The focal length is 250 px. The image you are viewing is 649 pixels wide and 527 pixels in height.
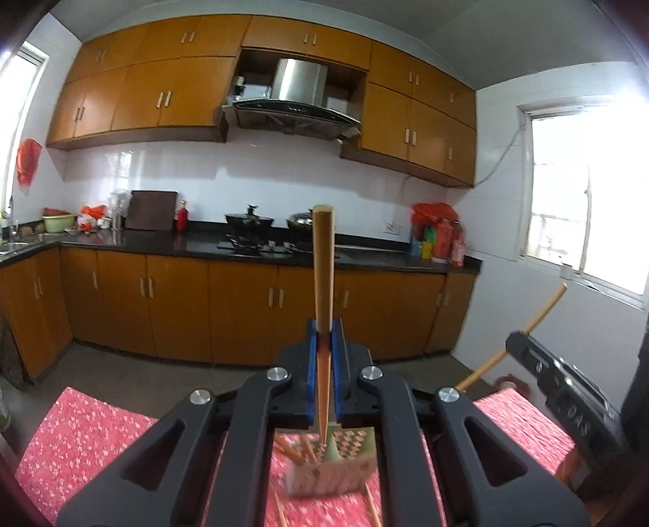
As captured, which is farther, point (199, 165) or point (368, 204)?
point (368, 204)

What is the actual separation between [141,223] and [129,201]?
0.209 meters

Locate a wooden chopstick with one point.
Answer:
[323, 264]

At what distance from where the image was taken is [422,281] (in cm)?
158.8

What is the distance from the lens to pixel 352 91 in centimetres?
160.1

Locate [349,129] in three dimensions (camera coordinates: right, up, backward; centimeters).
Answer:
(17.1, 88.0, -144.3)

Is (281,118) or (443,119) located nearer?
(281,118)

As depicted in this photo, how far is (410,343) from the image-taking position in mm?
1712

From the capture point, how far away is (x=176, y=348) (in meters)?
1.265

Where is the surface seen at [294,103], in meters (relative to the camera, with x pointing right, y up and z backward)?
(-0.165, 0.925, -1.211)

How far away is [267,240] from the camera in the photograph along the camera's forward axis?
1490mm

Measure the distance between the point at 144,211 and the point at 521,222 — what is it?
2.731m

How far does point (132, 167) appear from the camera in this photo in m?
1.401

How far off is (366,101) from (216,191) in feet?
4.023

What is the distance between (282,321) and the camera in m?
1.398

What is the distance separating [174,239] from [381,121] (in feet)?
5.117

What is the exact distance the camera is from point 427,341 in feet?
5.740

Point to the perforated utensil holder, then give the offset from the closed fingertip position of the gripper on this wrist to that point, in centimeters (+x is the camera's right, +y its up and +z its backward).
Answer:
(333, 470), offset (1.3, -22.6, -10.5)

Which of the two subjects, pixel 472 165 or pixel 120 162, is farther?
pixel 472 165
